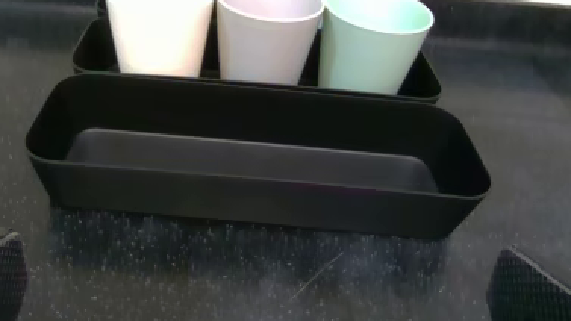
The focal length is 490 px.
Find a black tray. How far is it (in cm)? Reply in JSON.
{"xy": [203, 149], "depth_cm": 36.6}
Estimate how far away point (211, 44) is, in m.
0.42
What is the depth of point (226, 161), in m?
0.36
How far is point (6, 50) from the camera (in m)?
0.47
